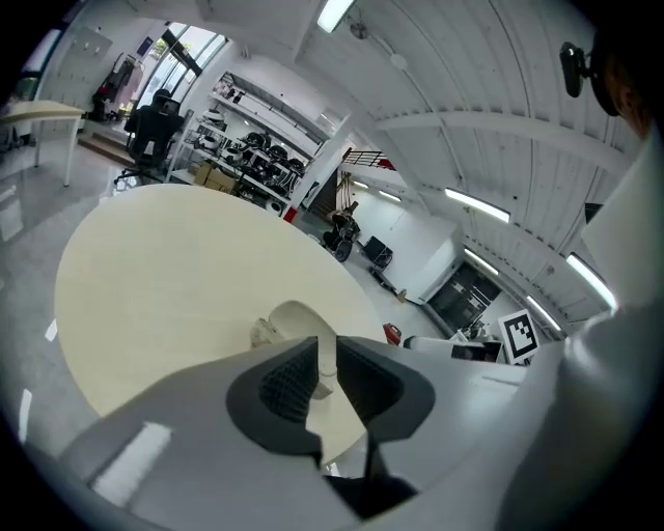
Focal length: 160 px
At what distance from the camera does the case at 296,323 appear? 287 millimeters
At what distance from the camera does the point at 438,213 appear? 4017 millimeters
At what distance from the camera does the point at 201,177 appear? 1728 millimeters
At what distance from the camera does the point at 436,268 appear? 4475 millimeters
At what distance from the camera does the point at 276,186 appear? 2325 millimeters
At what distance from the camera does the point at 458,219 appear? 3463 millimeters
